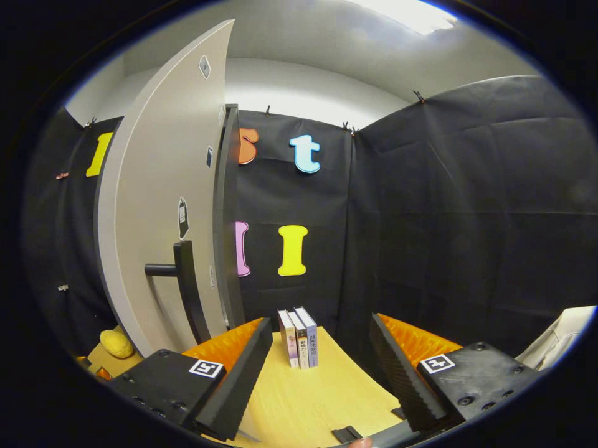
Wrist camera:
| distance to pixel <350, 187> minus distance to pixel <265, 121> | 6.2 inches |
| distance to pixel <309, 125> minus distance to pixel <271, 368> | 19.5 inches |
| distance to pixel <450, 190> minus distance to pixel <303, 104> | -20.3 inches |
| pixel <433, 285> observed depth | 21.1 inches |
